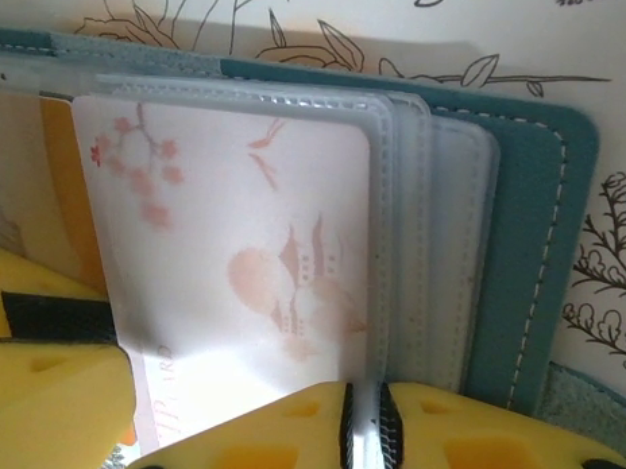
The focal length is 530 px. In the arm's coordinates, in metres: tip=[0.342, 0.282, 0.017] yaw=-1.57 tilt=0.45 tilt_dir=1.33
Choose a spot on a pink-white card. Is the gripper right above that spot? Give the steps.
Pink-white card: at (231, 213)
Going straight down, the gripper lands at: (372, 403)
Error right in the image ≈ -0.022 m
Error up in the image ≈ 0.035 m
Image right, in the arm's axes = (cos(yaw), sin(yaw)) = (cos(-1.57), sin(-1.57)) = (0.001, -1.000)
Image up, in the arm's axes = (-sin(yaw), cos(yaw)) = (1.000, 0.001)
Move = error right × image right + error up × image up = -0.022 × (0.001, -1.000) + 0.035 × (1.000, 0.001) = (0.035, 0.022) m
Goal = tip + move = (0.342, 0.282) + (0.035, 0.022) = (0.377, 0.304) m
Distance to move = √(0.035² + 0.022²) = 0.041 m
Lined up (within 0.02 m)? 0.041 ≥ 0.02, so no
